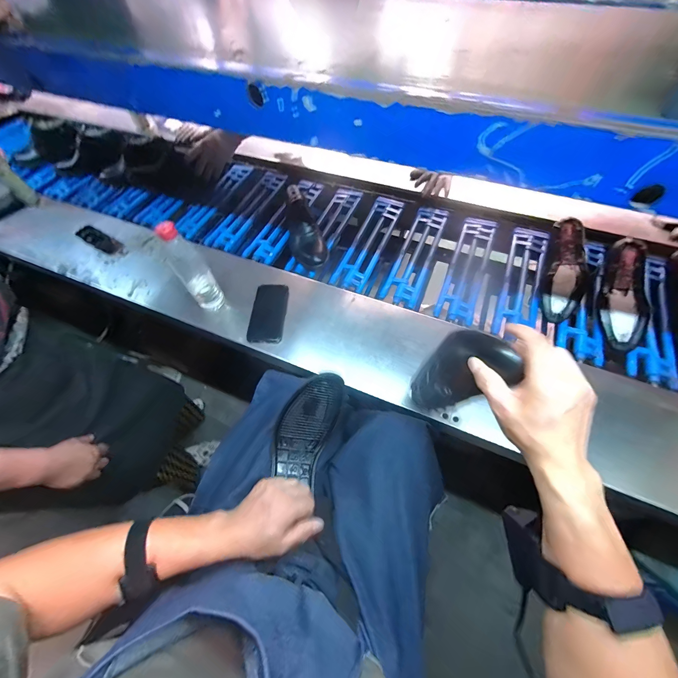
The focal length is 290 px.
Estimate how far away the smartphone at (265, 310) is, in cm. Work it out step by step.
Edge pixels: (273, 284), (262, 343)
True size across the view ~ 14.4 cm
Size in pixels = sqrt((273 - 262)**2 + (343 - 284)**2) = 60 px
Distance from the camera = focal length * true size / size in pixels = 290 * 14.4 / 60 = 69.6 cm
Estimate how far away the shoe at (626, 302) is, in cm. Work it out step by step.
Edge pixels: (620, 240), (626, 353)
True size across the view ~ 27.8 cm
Size in pixels = sqrt((626 - 620)**2 + (353 - 240)**2) = 113 px
Distance from the camera = focal length * true size / size in pixels = 290 * 27.8 / 113 = 71.3 cm
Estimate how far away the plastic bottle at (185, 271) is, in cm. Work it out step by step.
Edge pixels: (157, 224), (221, 308)
True size across the view ~ 23.0 cm
Size in pixels = sqrt((221 - 157)**2 + (308 - 224)**2) = 106 px
Distance from the camera = focal length * true size / size in pixels = 290 * 23.0 / 106 = 62.9 cm
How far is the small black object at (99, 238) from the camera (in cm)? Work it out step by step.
Edge pixels: (79, 229), (121, 253)
True size across the view ~ 13.9 cm
Size in pixels = sqrt((121 - 79)**2 + (253 - 229)**2) = 48 px
Distance from the camera = focal length * true size / size in pixels = 290 * 13.9 / 48 = 84.0 cm
